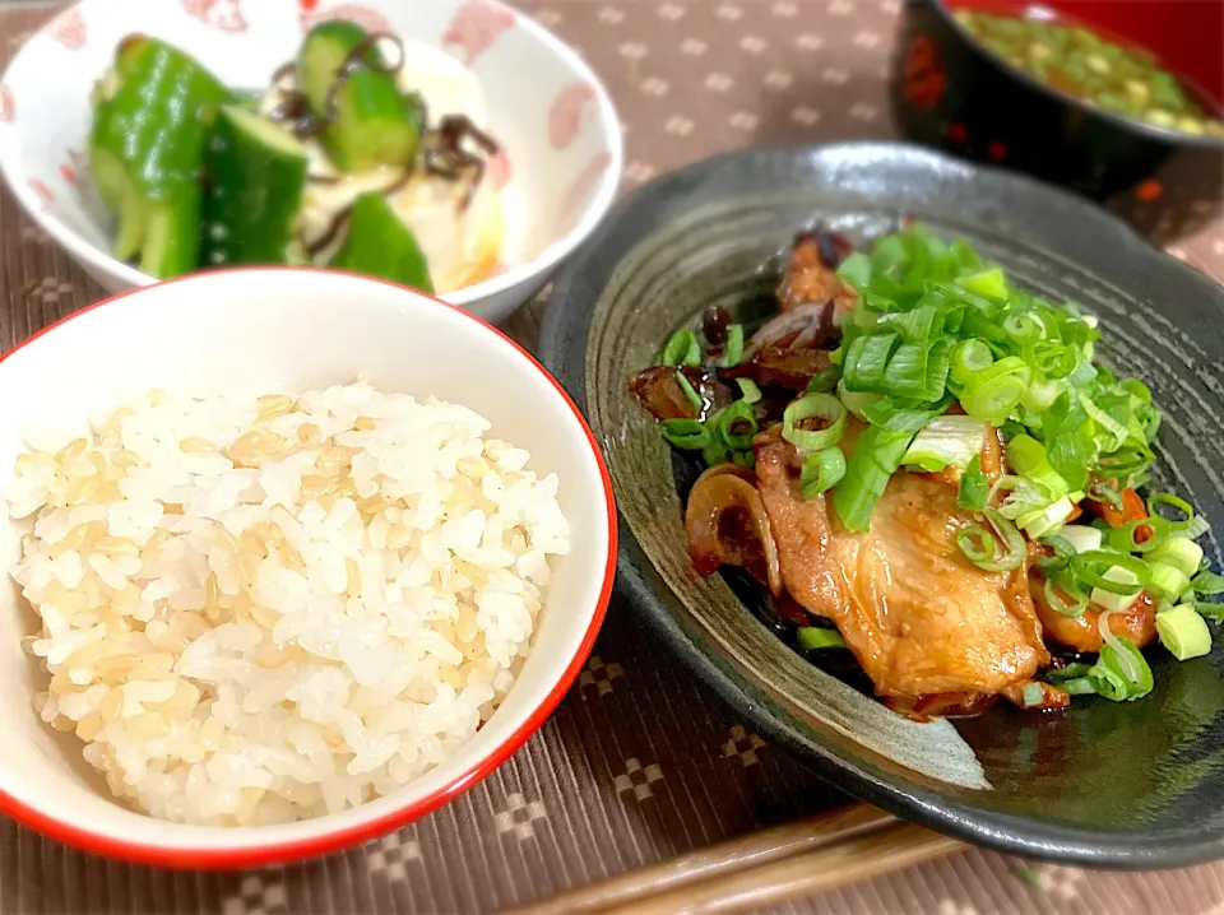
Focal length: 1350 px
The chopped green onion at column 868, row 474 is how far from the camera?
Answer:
28.1 centimeters
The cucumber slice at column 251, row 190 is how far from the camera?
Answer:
31.6 centimeters
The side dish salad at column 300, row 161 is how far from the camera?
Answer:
31.3 centimeters
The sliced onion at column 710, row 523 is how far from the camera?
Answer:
28.8 centimeters
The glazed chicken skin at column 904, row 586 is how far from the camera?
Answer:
28.0 centimeters
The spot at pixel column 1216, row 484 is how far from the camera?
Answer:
31.2 centimeters
